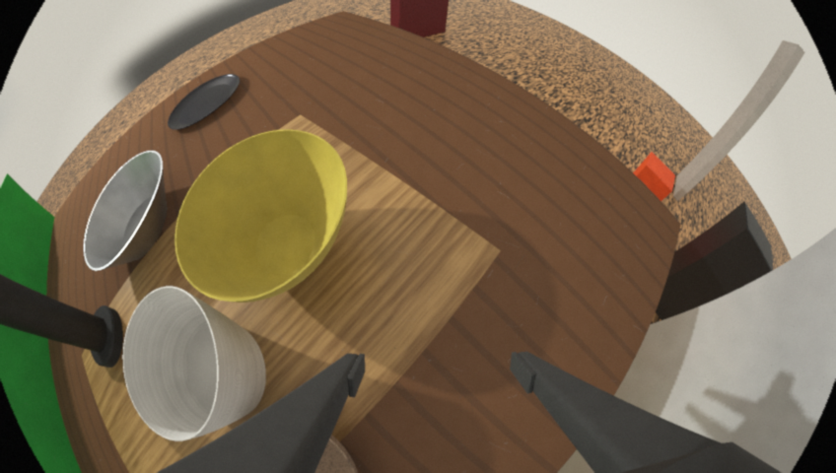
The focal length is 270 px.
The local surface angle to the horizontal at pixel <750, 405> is 90°.
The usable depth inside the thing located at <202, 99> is 0.4 inches.
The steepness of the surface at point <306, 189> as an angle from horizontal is 53°.
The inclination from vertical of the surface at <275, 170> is 32°.
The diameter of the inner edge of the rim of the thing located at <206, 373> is 4.8 inches.
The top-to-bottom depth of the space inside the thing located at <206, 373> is 3.4 inches.
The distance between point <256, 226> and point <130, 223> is 11.6 inches.
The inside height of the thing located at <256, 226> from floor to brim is 3.3 inches.
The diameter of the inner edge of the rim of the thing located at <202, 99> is 7.2 inches.
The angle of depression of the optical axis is 63°.
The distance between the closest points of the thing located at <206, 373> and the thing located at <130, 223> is 4.9 inches.
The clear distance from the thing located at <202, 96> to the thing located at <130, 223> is 4.7 inches.
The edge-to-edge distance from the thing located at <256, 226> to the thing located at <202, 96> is 10.9 inches.
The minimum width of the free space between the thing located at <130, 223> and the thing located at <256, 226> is 4.1 inches.
